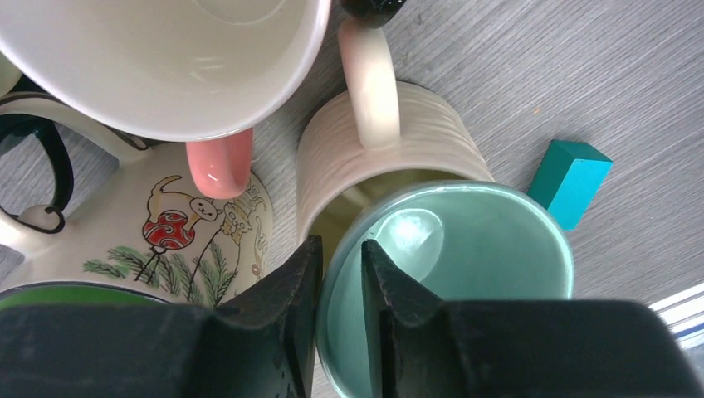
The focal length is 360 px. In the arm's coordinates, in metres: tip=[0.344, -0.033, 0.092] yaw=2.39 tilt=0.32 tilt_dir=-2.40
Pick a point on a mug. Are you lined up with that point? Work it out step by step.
Mug: pixel (153, 240)
Going straight down, the gripper lands at: (340, 246)
Offset right in the image ≈ -0.073 m
Offset up in the image ≈ 0.008 m
Image right, in the arm's axes = (cos(yaw), sin(yaw)) = (cos(2.39), sin(2.39)) = (-0.731, 0.683)
Image up, in the arm's axes = (-sin(yaw), cos(yaw)) = (-0.683, -0.731)
Move = offset right × image right + offset up × image up = -0.073 × (-0.731, 0.683) + 0.008 × (-0.683, -0.731) = (0.048, -0.056) m
New position = tip + move = (0.344, -0.033) + (0.048, -0.056) = (0.392, -0.089) m
Length of the move = √(0.048² + (-0.056)²) = 0.074 m
Lined up (within 0.02 m)? 0.074 ≥ 0.02, so no
